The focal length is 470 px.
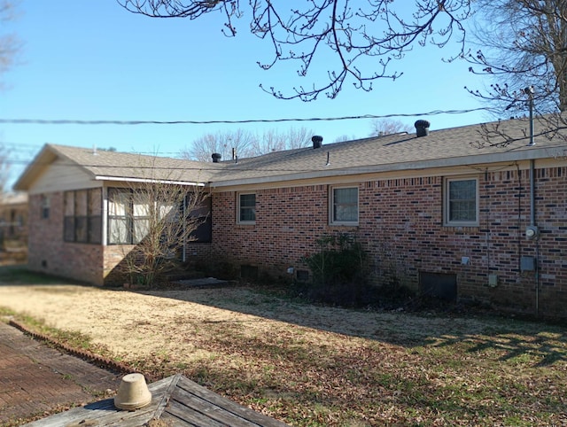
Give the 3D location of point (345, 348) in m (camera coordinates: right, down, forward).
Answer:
(0.87, 1.89, 6.63)

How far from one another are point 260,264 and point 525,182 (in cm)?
766

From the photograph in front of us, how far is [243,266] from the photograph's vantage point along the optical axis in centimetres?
1471

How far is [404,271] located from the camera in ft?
34.8

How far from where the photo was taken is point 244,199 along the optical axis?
49.3 feet

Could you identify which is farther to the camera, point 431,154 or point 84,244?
point 84,244

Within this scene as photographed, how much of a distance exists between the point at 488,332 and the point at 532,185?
3.02 meters

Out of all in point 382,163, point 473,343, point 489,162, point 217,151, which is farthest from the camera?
point 217,151

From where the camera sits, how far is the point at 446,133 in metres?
12.4

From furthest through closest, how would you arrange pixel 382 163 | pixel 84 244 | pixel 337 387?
pixel 84 244 > pixel 382 163 > pixel 337 387

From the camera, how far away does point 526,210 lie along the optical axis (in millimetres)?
8891

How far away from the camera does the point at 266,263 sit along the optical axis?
13.9 metres

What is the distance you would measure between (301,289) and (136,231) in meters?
5.48

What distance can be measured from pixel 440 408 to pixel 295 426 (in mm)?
1427

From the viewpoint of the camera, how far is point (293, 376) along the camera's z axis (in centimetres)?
542

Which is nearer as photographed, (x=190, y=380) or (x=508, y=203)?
(x=190, y=380)

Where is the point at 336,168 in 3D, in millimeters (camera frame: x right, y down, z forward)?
(1301, -1104, 11688)

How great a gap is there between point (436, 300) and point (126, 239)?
8.87 metres

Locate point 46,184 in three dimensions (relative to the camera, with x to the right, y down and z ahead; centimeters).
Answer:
(-847, -103, 1694)

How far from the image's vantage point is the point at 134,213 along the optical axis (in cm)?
1394

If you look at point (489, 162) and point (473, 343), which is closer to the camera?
point (473, 343)

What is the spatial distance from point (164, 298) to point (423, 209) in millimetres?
6361

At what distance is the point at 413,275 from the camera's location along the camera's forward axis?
10469mm
